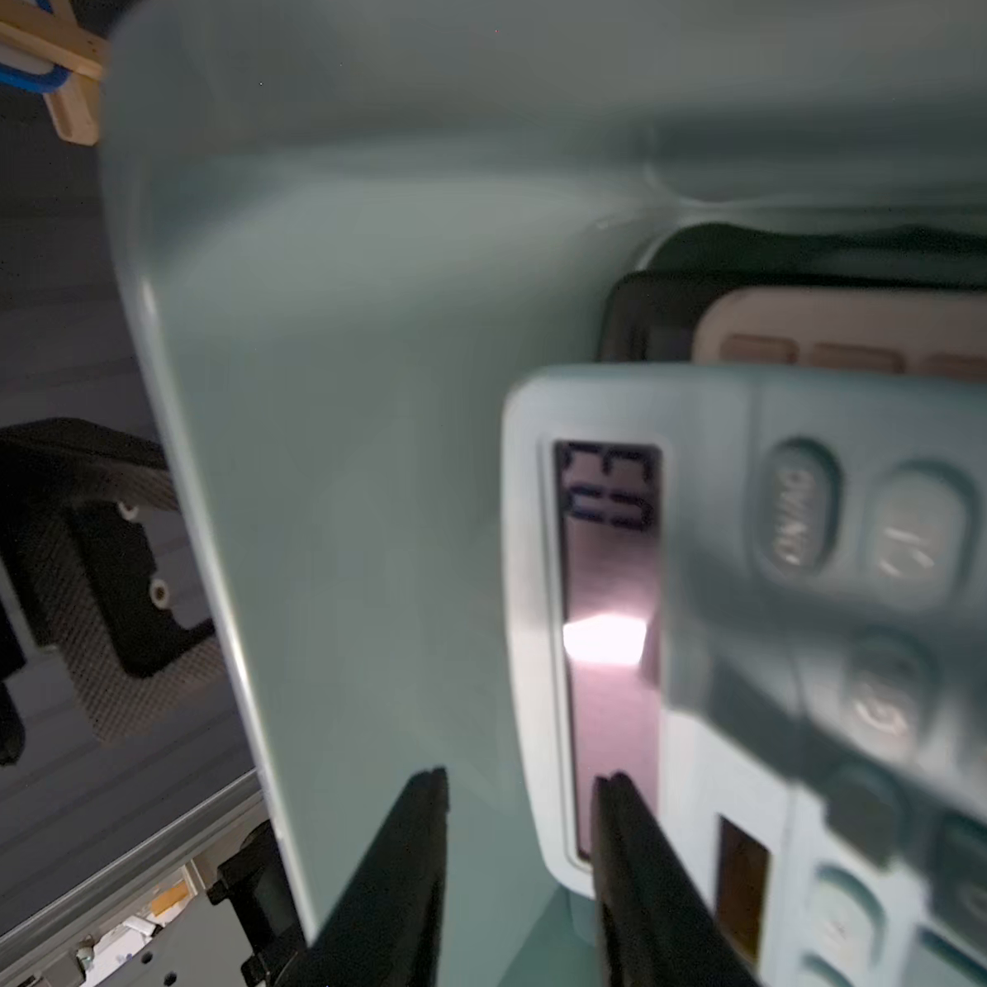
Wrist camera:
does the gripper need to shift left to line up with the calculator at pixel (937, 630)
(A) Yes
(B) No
(B)
